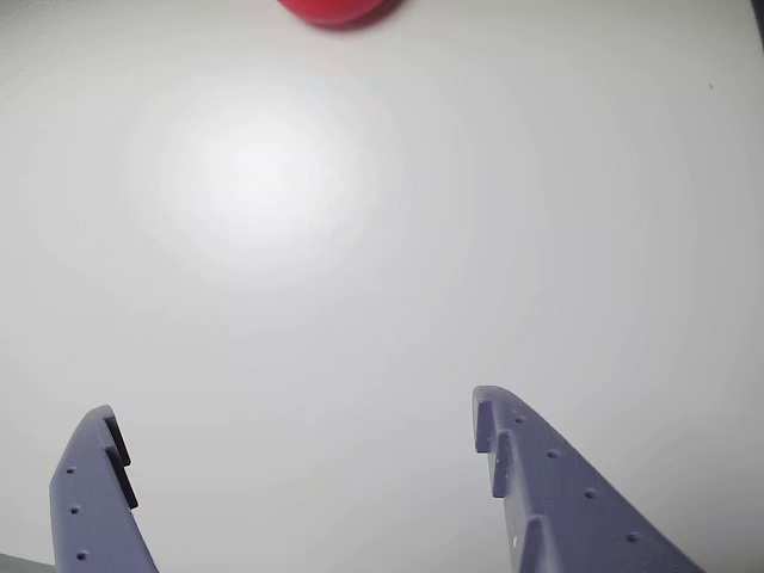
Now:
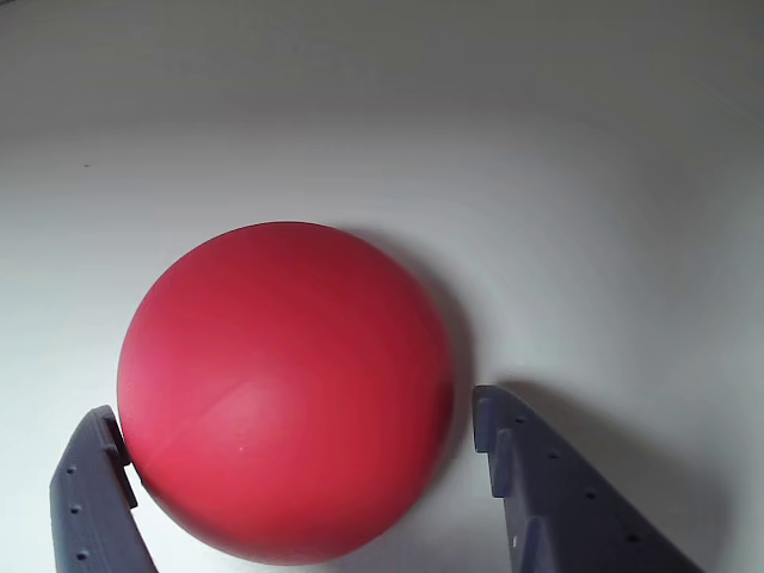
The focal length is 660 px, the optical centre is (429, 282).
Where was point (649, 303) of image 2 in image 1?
out of view
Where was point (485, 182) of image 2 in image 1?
out of view
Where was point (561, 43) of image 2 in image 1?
out of view
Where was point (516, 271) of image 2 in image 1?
out of view
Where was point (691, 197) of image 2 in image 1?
out of view
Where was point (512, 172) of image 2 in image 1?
out of view
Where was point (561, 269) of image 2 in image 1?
out of view
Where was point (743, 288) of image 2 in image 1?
out of view
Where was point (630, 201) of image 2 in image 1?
out of view
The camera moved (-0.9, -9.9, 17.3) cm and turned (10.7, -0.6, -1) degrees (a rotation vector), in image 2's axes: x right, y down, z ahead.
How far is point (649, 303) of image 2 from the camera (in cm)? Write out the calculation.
Same point in image 1: out of view, so can't triangulate
Depth ≈ 14.7 cm
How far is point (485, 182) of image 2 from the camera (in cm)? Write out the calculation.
Same point in image 1: out of view, so can't triangulate
Depth ≈ 15.3 cm
